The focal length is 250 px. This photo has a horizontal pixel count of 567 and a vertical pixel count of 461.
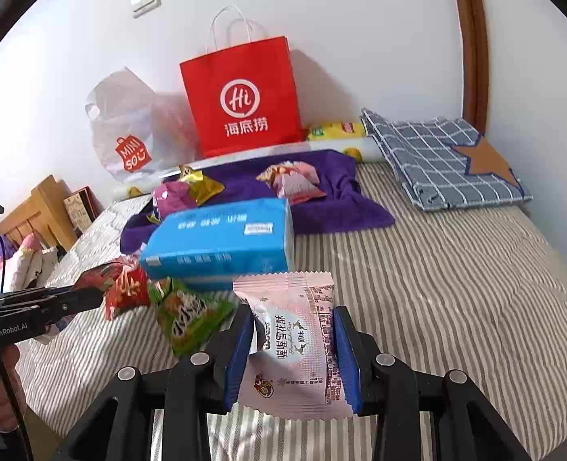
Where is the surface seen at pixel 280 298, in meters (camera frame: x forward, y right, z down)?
(0.114, -0.002, 0.032)

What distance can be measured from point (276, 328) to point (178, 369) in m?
0.048

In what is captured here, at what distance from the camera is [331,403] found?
92 mm

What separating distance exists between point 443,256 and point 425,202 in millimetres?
87

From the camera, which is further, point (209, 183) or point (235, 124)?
point (235, 124)

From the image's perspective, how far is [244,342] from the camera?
9.1 centimetres

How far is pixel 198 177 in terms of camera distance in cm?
36.5

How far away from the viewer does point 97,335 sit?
212 millimetres

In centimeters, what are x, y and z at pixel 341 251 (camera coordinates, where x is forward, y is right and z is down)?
(26.8, 6.3, 2.2)

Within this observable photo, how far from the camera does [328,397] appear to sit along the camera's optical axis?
3.63 inches

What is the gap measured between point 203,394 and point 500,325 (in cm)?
24.4

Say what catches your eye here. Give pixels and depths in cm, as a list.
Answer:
- red paper bag [243, 99]: 45.7 cm
- blue tissue pack [223, 241]: 21.9 cm
- pale pink pastry packet [296, 338]: 10.0 cm
- green packet [187, 313]: 19.4 cm
- white Miniso plastic bag [126, 136]: 46.1 cm
- folded checked cloth [441, 156]: 37.9 cm

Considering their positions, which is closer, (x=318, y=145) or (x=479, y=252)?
(x=479, y=252)

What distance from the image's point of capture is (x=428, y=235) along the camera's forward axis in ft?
0.868

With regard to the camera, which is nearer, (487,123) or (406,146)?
(406,146)

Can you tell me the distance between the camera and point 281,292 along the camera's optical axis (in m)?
0.118

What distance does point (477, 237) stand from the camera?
244 millimetres

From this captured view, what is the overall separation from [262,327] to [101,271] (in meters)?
0.159
